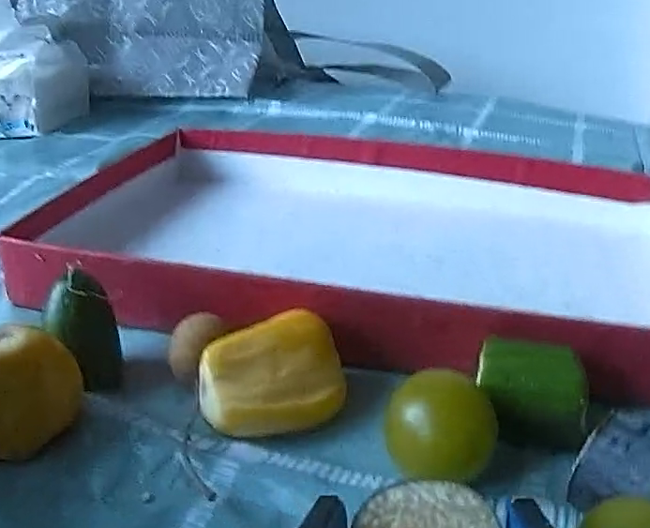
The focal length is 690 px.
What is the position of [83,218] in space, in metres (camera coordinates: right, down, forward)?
(-0.130, -0.026, 0.360)

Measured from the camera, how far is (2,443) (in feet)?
0.672

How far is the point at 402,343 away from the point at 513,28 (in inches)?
26.36

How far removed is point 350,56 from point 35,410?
0.601m

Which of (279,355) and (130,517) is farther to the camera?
(279,355)

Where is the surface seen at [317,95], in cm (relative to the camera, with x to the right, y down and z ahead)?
(-1.0, -17.4, 70.8)

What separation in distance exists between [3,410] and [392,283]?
18.6 centimetres

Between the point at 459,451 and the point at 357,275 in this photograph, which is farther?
the point at 357,275

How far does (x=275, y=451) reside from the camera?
221 millimetres

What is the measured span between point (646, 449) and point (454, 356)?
92mm

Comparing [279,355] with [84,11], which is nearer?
[279,355]

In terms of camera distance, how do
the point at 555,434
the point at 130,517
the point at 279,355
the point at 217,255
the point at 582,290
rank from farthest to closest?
1. the point at 217,255
2. the point at 582,290
3. the point at 279,355
4. the point at 555,434
5. the point at 130,517

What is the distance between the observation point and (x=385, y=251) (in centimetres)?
35.8

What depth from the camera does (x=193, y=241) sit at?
0.370 m

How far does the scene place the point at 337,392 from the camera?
0.771ft

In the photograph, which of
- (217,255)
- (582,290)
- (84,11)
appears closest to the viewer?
(582,290)

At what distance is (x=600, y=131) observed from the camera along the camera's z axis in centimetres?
63.7

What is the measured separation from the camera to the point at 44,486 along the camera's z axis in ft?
0.664

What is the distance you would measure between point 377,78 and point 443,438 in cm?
61.2

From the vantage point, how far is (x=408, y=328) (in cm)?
25.5

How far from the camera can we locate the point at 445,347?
254mm

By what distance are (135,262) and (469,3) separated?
0.680 m

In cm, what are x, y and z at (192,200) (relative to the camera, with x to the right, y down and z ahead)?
(-8.2, -4.0, 42.6)
